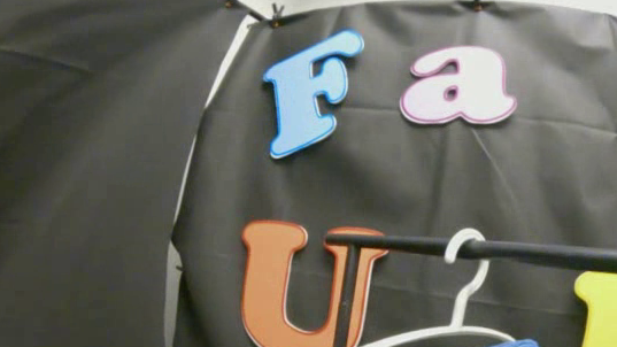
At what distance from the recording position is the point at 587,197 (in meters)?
0.464

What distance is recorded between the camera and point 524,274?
1.521 ft

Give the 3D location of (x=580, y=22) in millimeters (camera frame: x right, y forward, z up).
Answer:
(517, 579, 429)

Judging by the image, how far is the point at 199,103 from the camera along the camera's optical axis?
0.819 meters

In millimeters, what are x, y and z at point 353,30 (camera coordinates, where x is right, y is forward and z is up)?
(74, 792, 379)

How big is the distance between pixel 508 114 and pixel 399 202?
0.266m

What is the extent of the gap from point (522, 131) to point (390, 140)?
0.764ft

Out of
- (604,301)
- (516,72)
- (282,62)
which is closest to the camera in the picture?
(604,301)

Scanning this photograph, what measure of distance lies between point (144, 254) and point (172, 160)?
0.222m

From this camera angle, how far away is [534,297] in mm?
442

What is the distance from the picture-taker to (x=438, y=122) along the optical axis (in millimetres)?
622

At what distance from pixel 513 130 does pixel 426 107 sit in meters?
0.161

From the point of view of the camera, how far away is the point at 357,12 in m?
0.818

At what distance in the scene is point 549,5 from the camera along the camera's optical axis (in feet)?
2.052

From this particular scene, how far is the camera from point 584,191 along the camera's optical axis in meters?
0.470

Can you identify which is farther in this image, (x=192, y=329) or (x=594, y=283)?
(x=192, y=329)

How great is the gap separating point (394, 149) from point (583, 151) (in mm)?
330

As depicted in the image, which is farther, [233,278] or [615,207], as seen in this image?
[233,278]

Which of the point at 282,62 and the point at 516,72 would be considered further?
the point at 282,62

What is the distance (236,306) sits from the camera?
0.656 meters

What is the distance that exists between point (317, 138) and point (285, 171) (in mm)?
94

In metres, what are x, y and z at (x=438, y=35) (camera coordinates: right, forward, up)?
(0.241, 0.708, 0.351)

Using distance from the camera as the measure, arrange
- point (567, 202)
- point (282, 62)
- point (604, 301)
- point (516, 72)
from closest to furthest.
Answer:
1. point (604, 301)
2. point (567, 202)
3. point (516, 72)
4. point (282, 62)
